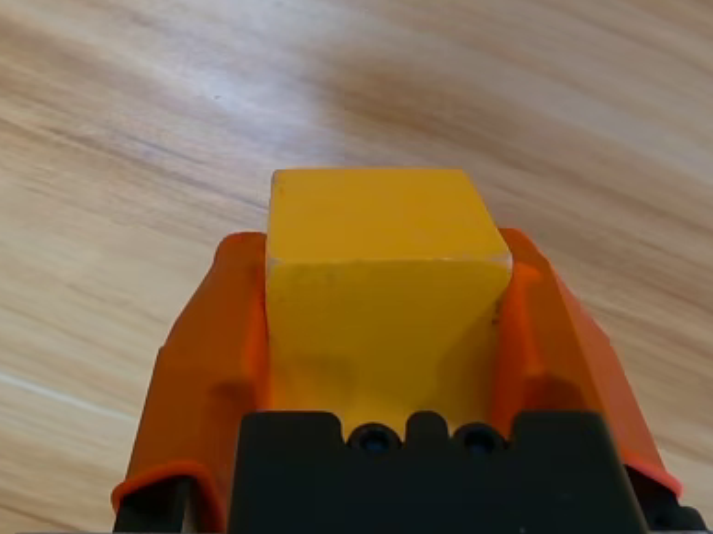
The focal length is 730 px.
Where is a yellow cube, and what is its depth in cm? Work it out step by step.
Position in the image: (387, 258)
Endpoints: (266, 301), (498, 301)
Span in the image = 498 − 266 = 232 px
True span ≈ 4.0 cm
Depth = focal length × true span / span in the image = 730 × 4.0 / 232 = 12.6 cm
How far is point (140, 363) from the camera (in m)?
0.25
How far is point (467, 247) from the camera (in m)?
0.12
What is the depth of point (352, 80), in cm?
21.1
